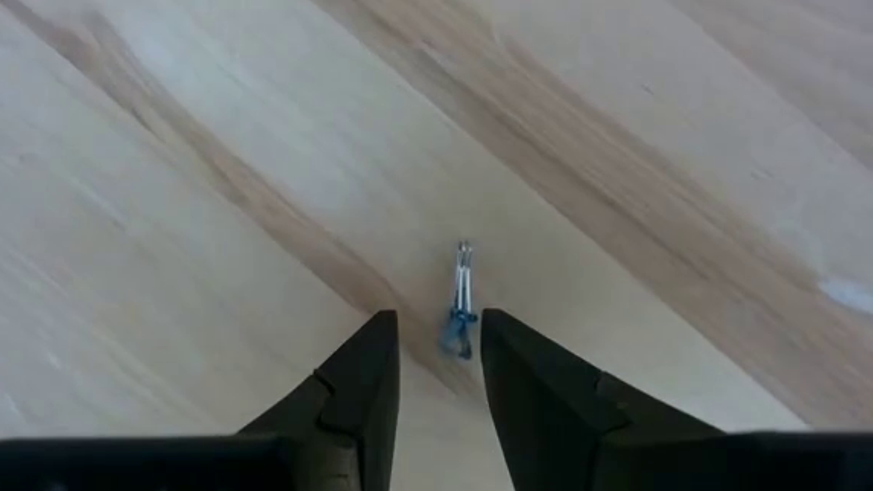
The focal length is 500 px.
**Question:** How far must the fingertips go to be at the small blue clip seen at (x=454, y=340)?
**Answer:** Approximately 0.9 centimetres.

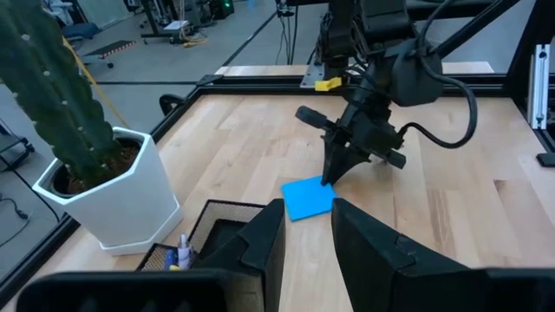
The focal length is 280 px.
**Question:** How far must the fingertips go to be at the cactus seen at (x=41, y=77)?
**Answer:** Approximately 29.8 centimetres.

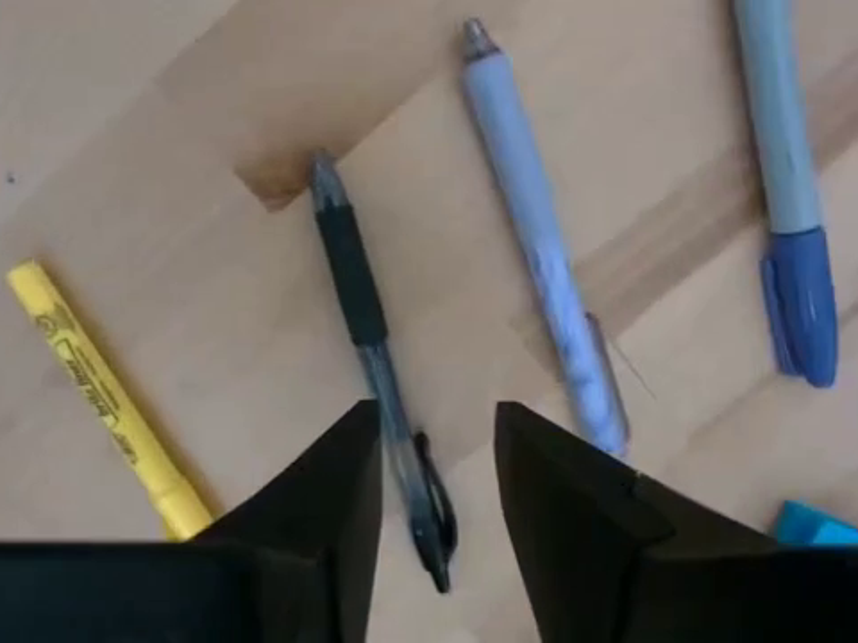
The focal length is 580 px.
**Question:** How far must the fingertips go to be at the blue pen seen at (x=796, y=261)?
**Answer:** Approximately 12.7 centimetres.

